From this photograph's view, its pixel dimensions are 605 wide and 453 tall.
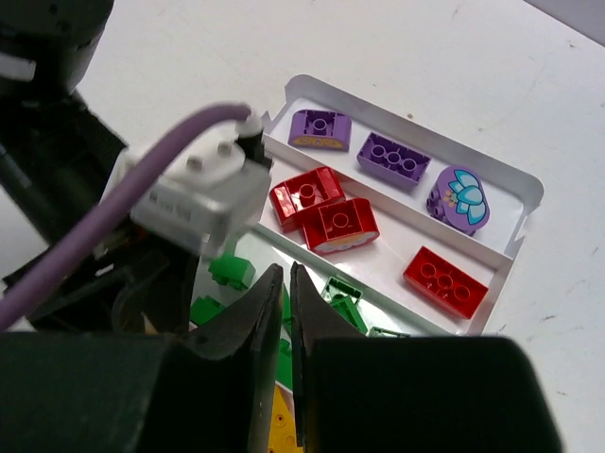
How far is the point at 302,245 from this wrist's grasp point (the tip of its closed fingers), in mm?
197

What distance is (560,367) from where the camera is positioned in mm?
303

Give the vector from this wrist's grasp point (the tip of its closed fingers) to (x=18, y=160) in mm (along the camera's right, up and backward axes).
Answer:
(-125, 50, -20)

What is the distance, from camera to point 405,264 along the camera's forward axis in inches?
13.31

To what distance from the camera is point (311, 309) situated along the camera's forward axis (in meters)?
0.098

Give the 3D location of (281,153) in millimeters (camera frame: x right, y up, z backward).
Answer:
(-22, 80, -377)

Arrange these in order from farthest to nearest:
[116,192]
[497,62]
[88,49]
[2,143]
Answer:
[497,62], [2,143], [88,49], [116,192]

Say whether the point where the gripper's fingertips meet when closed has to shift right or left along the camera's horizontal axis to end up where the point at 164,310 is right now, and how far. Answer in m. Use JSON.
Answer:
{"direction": "left", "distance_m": 0.071}

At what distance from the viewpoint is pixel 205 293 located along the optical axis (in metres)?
0.341

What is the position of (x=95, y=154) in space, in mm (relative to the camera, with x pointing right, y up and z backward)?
(-103, 39, -182)

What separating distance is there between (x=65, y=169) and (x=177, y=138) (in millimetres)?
92

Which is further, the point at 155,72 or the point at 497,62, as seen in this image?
the point at 155,72

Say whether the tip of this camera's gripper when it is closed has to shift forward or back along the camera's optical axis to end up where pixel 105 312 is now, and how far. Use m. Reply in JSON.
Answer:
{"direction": "forward", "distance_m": 0.032}

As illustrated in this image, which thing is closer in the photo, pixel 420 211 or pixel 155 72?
pixel 420 211

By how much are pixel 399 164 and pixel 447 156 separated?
5.0 cm

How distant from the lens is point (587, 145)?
0.370m

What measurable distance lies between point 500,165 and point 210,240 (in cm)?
29.8

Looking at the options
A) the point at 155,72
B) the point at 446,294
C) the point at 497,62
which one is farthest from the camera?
the point at 155,72

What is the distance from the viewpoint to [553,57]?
0.408 meters

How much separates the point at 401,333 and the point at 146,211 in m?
0.245

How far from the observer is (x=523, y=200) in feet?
1.145

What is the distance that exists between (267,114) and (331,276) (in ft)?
0.573

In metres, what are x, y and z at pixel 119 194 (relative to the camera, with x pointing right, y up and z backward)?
(-0.051, 0.010, -0.103)

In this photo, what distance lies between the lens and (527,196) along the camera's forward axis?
1.127ft

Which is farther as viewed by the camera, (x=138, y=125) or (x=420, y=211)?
(x=138, y=125)

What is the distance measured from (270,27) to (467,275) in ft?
1.203

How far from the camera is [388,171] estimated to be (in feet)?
1.144
